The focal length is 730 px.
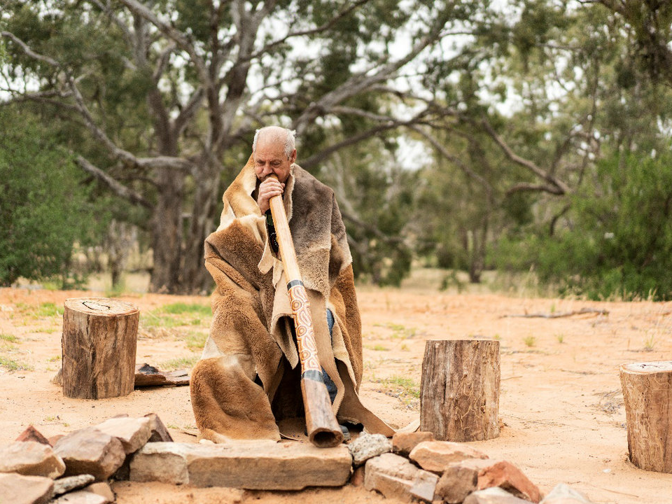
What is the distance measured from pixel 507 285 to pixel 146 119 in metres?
10.0

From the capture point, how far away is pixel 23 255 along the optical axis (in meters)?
12.8

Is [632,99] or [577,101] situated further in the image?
[577,101]

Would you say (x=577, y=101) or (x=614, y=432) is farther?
(x=577, y=101)

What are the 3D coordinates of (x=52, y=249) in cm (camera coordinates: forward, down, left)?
(1327, -5, 519)

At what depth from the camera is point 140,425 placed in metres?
3.35

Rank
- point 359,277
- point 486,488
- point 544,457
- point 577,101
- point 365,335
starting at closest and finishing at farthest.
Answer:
point 486,488
point 544,457
point 365,335
point 359,277
point 577,101

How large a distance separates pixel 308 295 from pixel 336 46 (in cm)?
1429

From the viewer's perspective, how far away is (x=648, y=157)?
47.4ft

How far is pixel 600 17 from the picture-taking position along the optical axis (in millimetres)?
15597

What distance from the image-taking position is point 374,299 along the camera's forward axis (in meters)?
14.5

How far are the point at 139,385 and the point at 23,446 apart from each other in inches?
85.3

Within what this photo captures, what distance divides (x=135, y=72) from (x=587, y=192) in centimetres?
994

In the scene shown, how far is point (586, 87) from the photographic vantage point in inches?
910

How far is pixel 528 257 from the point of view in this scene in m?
17.3

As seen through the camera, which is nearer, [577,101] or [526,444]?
[526,444]

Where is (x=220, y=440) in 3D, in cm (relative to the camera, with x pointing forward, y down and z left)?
(369, 96, 59)

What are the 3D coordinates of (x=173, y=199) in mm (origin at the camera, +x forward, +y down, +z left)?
(17651, -1268, 3939)

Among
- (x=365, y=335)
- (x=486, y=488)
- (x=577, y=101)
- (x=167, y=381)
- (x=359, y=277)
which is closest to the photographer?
(x=486, y=488)

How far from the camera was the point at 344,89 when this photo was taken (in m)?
16.5

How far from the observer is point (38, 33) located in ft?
48.5

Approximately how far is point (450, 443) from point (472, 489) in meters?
0.33

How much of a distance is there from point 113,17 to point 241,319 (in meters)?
13.0
